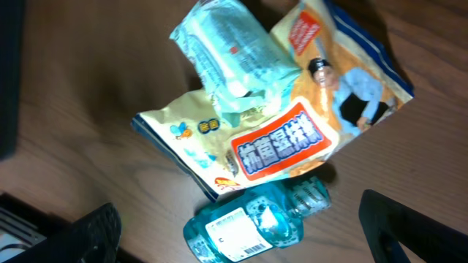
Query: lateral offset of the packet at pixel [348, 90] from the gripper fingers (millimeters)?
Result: 85 to the right
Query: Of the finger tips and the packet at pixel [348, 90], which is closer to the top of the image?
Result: the packet at pixel [348, 90]
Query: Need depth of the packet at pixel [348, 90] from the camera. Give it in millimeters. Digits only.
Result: 174
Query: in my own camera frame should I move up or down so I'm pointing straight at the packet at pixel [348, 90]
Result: up
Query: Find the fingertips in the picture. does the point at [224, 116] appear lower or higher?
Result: higher
